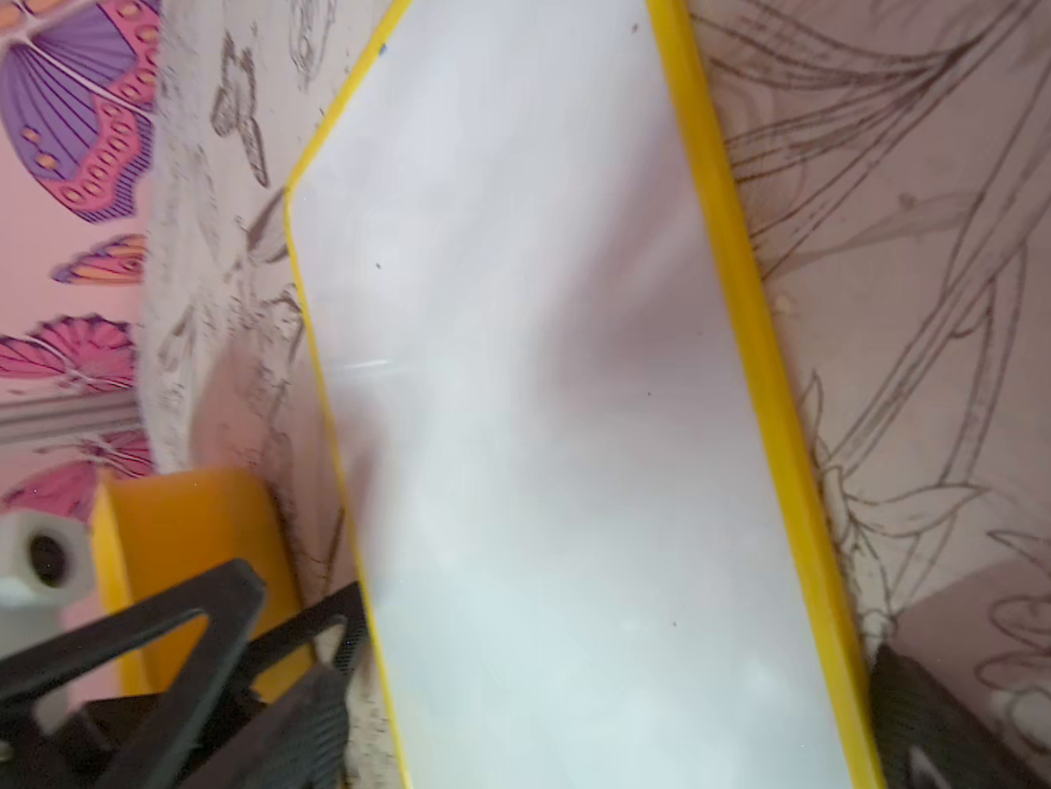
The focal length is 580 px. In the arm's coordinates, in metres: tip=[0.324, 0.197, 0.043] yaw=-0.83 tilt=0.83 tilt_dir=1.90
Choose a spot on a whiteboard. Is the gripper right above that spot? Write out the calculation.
Whiteboard: at (617, 735)
Where the gripper would land: (719, 621)
Error right in the picture: about -0.027 m
Error up in the picture: about -0.038 m
Picture right, in the arm's axes = (cos(yaw), sin(yaw)) = (cos(-0.83), sin(-0.83)) = (0.675, -0.738)
Picture up, in the arm's axes = (-sin(yaw), cos(yaw)) = (0.738, 0.675)
Move = error right * picture right + error up * picture up = -0.027 * (0.675, -0.738) + (-0.038) * (0.738, 0.675) = (-0.046, -0.006) m
Goal = tip + move = (0.324, 0.197) + (-0.046, -0.006) = (0.278, 0.191) m
Length of the move = sqrt((-0.046)^2 + (-0.006)^2) = 0.046 m
Lined up (within 0.02 m)? 0.046 >= 0.02, so no
